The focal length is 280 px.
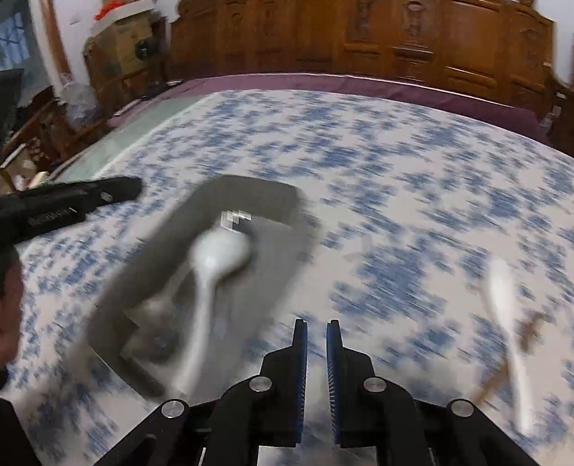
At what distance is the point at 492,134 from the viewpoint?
399mm

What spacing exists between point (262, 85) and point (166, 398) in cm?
117.1

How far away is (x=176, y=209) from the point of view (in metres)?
0.261

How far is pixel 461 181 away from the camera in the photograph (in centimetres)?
31.1

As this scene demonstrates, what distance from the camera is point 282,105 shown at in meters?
0.558

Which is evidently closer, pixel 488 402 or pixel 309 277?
pixel 488 402

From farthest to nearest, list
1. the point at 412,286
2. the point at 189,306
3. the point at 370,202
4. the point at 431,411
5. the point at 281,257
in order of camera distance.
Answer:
the point at 370,202 → the point at 281,257 → the point at 189,306 → the point at 412,286 → the point at 431,411

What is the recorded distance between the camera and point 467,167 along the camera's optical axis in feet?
1.087

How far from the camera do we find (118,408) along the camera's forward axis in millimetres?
178

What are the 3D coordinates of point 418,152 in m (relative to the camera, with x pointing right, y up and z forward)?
(0.187, 0.121, 0.366)

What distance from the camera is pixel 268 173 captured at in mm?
372

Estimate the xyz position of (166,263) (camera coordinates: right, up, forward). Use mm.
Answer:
(-120, -28, 262)

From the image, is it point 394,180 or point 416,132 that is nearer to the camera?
point 394,180

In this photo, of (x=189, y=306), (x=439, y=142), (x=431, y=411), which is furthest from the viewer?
(x=439, y=142)

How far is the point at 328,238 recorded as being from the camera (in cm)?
27.4

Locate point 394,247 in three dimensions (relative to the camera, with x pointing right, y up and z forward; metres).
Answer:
(0.101, -0.012, 0.254)

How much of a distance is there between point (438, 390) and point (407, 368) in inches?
1.16

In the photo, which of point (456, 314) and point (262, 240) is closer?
point (456, 314)

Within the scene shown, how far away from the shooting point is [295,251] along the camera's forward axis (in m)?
0.267

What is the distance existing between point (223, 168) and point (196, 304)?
22.7 cm

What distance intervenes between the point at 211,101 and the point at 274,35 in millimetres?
820

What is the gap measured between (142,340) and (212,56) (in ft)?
5.482

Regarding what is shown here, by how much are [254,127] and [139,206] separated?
9.61 inches
